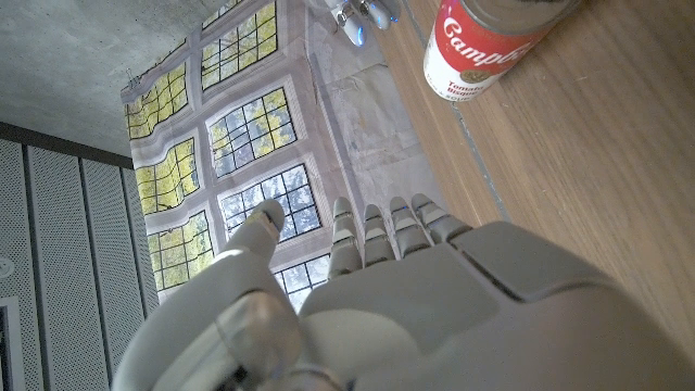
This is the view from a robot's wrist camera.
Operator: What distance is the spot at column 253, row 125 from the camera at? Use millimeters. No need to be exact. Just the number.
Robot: 707
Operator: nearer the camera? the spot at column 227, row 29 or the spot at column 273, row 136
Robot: spot at column 273, row 136
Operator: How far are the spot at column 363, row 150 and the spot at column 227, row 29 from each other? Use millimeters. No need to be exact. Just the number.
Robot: 624
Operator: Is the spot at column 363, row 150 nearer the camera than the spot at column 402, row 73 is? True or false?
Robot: False
